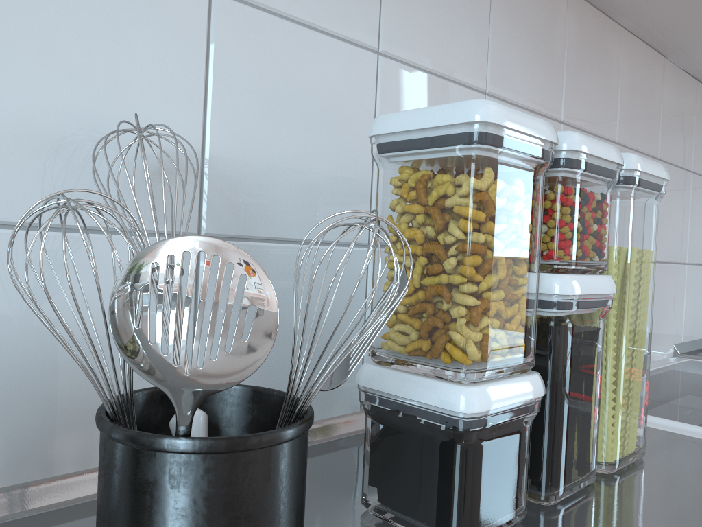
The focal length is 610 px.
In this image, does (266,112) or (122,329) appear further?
(266,112)

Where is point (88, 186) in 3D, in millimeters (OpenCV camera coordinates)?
(-161, -46, 400)

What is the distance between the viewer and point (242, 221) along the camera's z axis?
1.59 feet

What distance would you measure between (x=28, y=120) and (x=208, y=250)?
0.77 feet

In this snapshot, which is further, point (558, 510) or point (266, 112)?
point (266, 112)

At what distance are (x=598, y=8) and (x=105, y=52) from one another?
0.78 metres

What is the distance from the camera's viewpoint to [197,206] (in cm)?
46

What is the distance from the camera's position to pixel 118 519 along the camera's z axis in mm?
239

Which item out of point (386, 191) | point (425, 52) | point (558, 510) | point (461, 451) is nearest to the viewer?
point (461, 451)

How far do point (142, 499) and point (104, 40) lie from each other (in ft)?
0.99

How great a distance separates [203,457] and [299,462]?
0.15ft

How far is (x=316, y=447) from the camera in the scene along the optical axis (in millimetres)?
525

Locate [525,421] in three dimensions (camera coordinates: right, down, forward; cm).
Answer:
(12, 10, 39)

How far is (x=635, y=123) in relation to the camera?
102cm

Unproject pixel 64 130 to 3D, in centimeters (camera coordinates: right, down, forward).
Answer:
(-17, -8, 39)

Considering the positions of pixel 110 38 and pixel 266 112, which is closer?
pixel 110 38

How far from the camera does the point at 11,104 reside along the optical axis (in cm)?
37

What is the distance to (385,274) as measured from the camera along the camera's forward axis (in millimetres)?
390

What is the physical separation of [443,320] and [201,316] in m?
0.19

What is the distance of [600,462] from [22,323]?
1.46 ft

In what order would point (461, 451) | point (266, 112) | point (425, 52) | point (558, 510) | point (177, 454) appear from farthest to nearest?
1. point (425, 52)
2. point (266, 112)
3. point (558, 510)
4. point (461, 451)
5. point (177, 454)

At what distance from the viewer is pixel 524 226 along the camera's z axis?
38cm

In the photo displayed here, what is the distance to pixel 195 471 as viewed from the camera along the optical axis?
23cm
